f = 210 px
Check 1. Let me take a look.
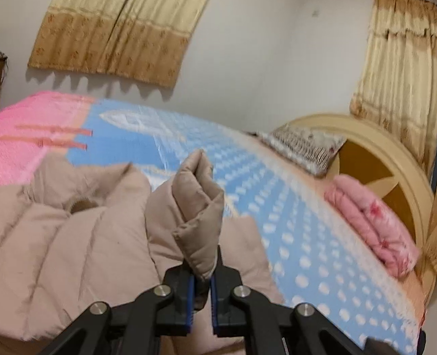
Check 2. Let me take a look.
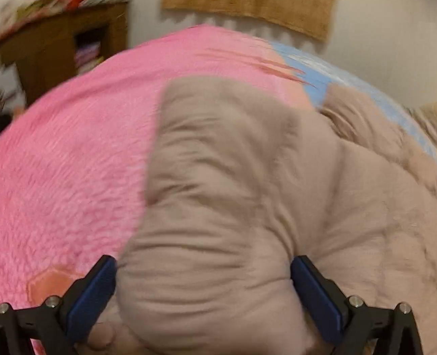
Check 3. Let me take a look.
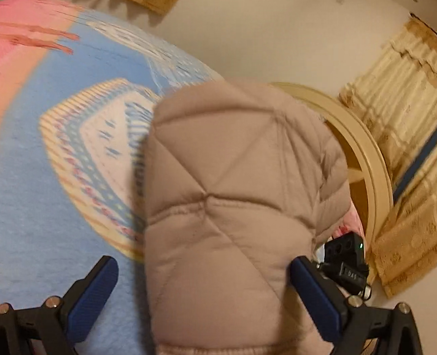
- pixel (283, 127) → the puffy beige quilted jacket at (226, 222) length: 0.085m.
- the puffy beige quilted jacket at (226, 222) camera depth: 0.107m.
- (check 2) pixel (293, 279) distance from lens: 0.097m.
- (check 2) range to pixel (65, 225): 0.107m.
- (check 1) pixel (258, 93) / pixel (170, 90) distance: 1.021m.
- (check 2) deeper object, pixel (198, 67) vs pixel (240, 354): Pixel (198, 67).
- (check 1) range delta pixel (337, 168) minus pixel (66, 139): 0.772m.
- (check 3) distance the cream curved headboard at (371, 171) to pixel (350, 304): 1.217m.
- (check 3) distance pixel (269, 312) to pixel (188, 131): 0.125m.
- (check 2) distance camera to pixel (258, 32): 1.499m.
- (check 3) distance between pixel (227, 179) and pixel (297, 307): 0.084m.
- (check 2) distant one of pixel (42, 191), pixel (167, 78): Pixel (167, 78).
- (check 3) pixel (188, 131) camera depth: 0.145m.
